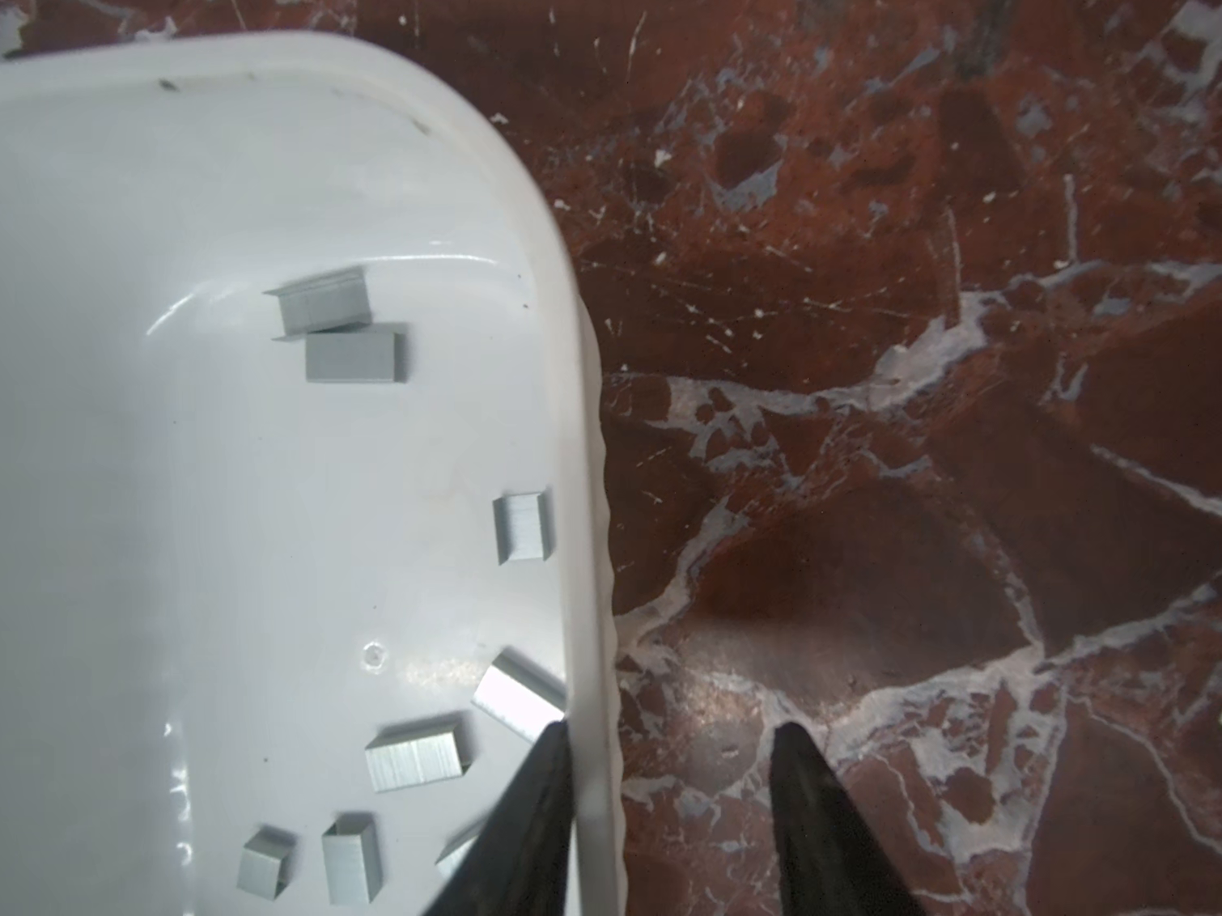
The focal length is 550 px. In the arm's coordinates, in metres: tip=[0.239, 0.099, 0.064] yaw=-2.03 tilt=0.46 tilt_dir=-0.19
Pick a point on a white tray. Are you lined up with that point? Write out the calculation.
White tray: pixel (188, 523)
Where the gripper would land: (689, 625)
Gap right in the picture: about -0.147 m
Gap up in the picture: about 0.025 m
Picture right, in the arm's axes = (cos(yaw), sin(yaw)) = (cos(-2.03), sin(-2.03)) = (-0.443, -0.896)
Picture up, in the arm's axes = (-sin(yaw), cos(yaw)) = (0.896, -0.443)
Move = gap right * picture right + gap up * picture up = -0.147 * (-0.443, -0.896) + 0.025 * (0.896, -0.443) = (0.088, 0.121) m
Target = tip + move = (0.239, 0.099) + (0.088, 0.121) = (0.327, 0.220) m
Distance to move = sqrt(0.088^2 + 0.121^2) = 0.150 m
Lined up (within 0.02 m)? 0.150 >= 0.02, so no
